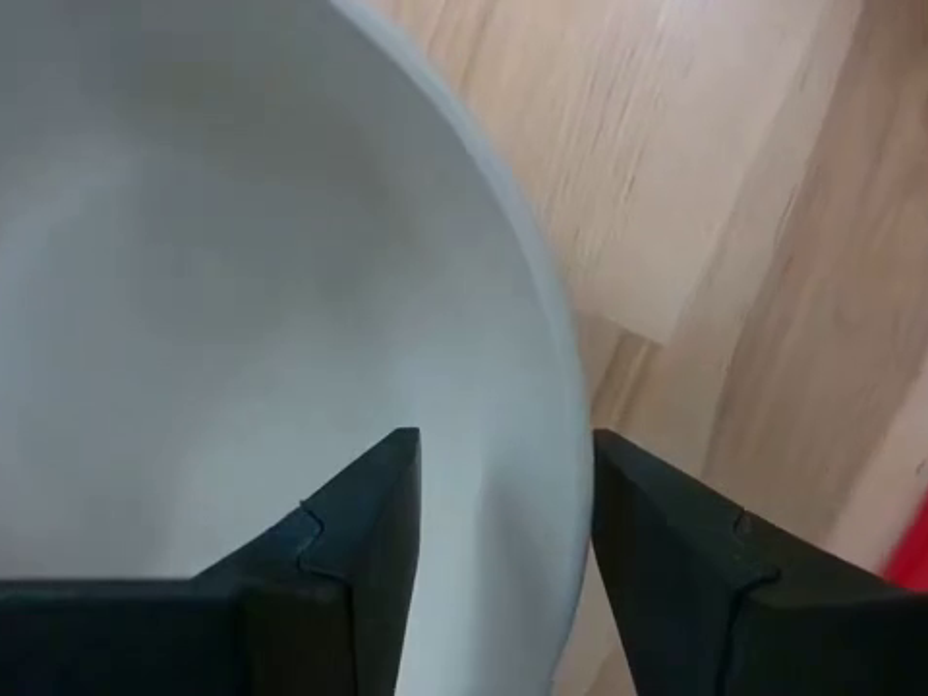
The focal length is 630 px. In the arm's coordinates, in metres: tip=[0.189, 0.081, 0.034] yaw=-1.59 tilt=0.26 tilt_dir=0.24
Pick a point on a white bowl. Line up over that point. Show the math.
White bowl: pixel (194, 271)
Going straight down, the gripper lands at: (512, 454)
Gap right in the image ≈ -0.077 m
Gap up in the image ≈ 0.035 m
Image right, in the arm's axes = (cos(yaw), sin(yaw)) = (cos(-1.59), sin(-1.59)) = (-0.019, -1.000)
Image up, in the arm's axes = (-sin(yaw), cos(yaw)) = (1.000, -0.019)
Move = gap right · image right + gap up · image up = -0.077 · (-0.019, -1.000) + 0.035 · (1.000, -0.019) = (0.036, 0.076) m
Goal = tip + move = (0.189, 0.081) + (0.036, 0.076) = (0.225, 0.157) m
Distance to move = √(0.036² + 0.076²) = 0.084 m
Lined up already (within 0.02 m)? 0.084 ≥ 0.02, so no
